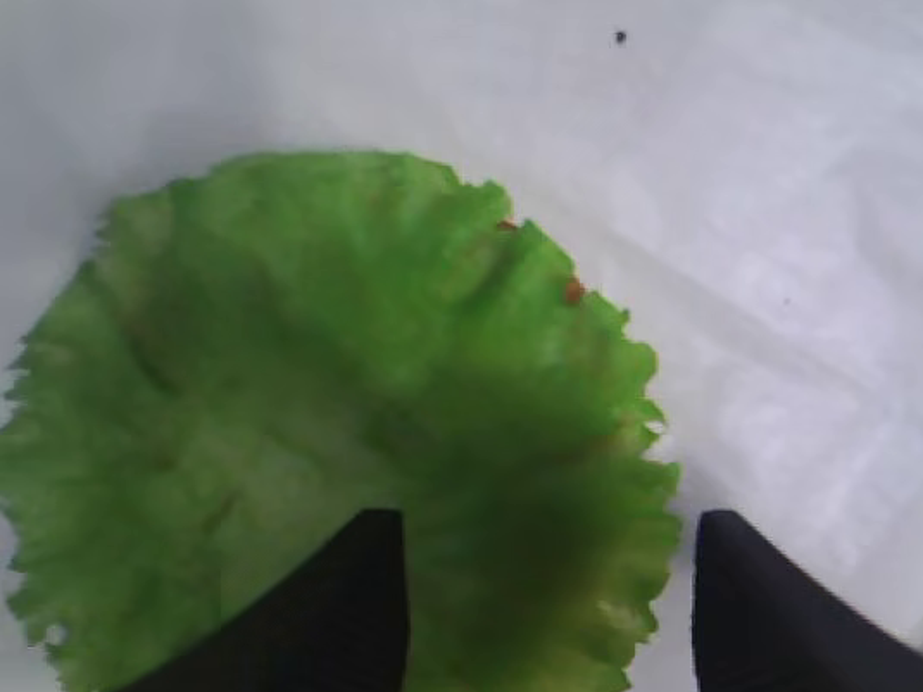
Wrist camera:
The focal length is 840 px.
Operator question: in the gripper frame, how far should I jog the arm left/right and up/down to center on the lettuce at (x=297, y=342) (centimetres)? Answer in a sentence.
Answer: Move 4.4 centimeters left and 2.2 centimeters up.
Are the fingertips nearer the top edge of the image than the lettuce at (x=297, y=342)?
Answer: No.
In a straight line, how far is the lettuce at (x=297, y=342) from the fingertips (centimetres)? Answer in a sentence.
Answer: That's about 5.8 centimeters.
